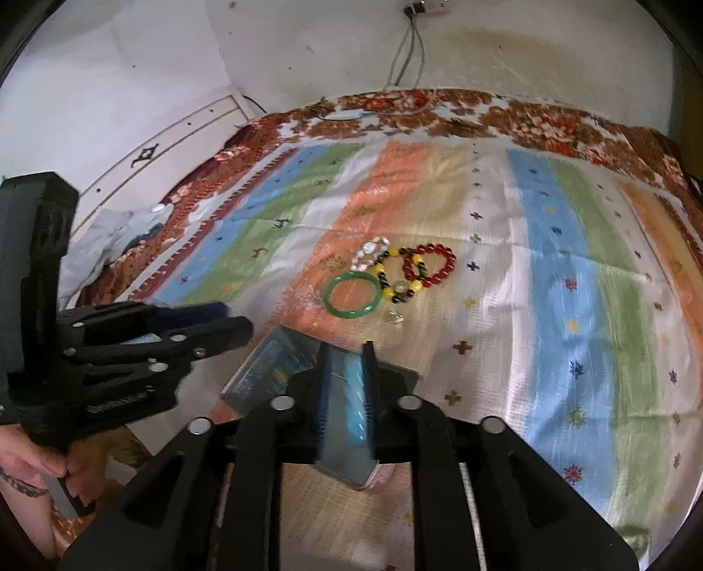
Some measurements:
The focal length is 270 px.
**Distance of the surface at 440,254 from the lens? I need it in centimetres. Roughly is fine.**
Somewhere near 35 cm.

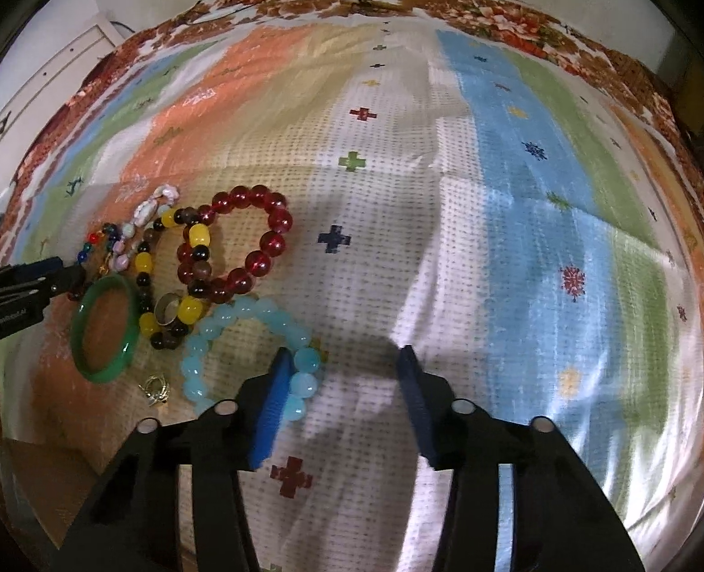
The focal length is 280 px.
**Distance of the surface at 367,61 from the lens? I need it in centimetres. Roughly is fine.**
Somewhere near 23 cm.

